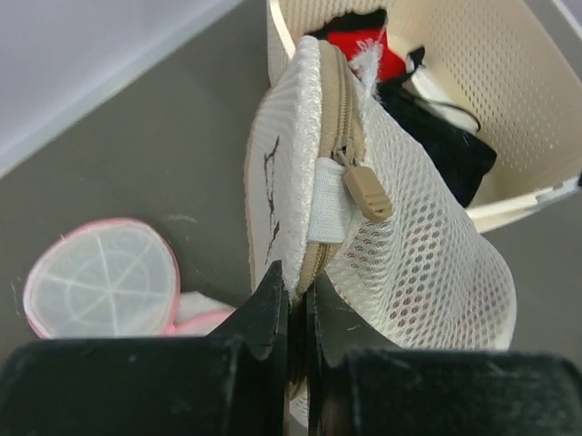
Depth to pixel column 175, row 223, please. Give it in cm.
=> 47.2 centimeters.
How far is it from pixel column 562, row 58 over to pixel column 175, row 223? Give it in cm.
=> 45.7 centimeters.
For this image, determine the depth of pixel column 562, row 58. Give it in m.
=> 0.387 meters.
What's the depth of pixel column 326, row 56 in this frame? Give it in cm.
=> 12.6 centimeters.
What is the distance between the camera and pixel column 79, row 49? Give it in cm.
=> 48.8 centimeters.
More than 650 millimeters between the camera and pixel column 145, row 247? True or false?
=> False.
